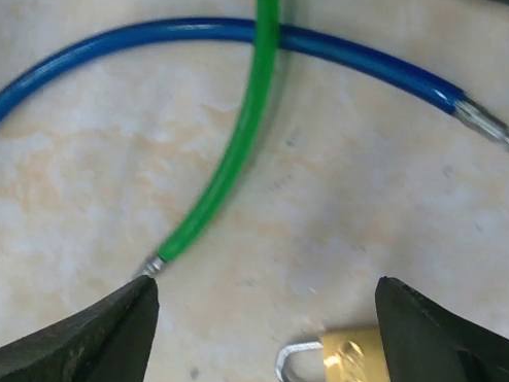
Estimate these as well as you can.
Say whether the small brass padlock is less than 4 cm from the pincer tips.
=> No.
